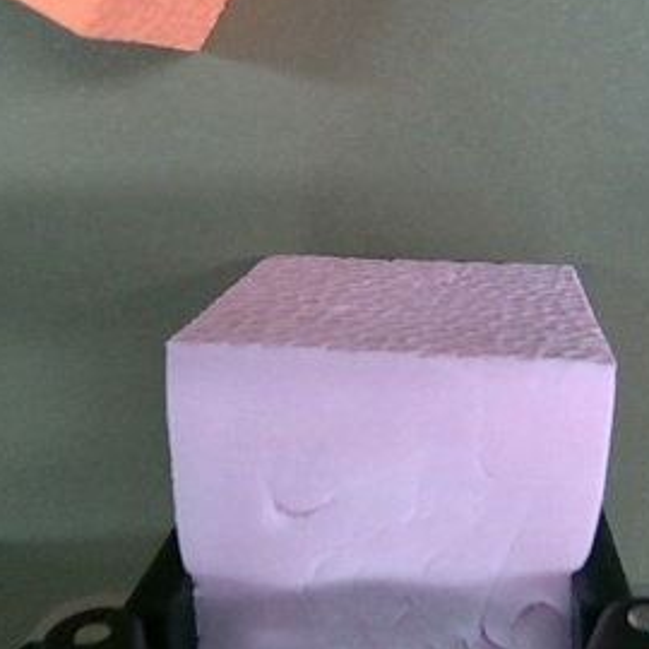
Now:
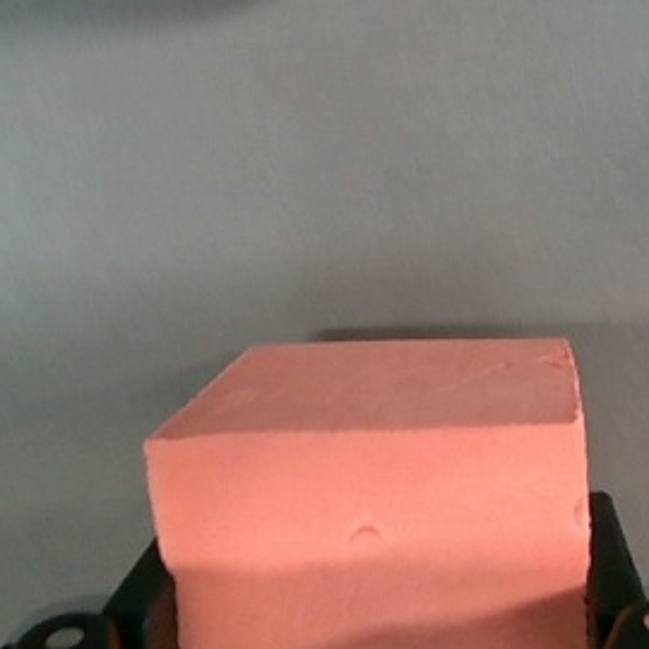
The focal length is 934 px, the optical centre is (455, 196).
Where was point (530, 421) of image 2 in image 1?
moved
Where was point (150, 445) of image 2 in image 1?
moved
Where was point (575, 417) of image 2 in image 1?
moved
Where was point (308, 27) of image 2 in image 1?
out of view
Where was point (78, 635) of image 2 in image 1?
on the gripper
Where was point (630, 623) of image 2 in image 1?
on the gripper
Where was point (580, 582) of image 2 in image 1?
on the gripper
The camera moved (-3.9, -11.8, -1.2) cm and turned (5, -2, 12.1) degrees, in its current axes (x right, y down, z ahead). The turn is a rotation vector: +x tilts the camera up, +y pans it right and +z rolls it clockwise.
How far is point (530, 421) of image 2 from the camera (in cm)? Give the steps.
Same point in image 1: it moved, so can't triangulate
Depth ≈ 12.4 cm
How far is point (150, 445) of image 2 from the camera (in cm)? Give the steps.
Same point in image 1: it moved, so can't triangulate
Depth ≈ 12.5 cm
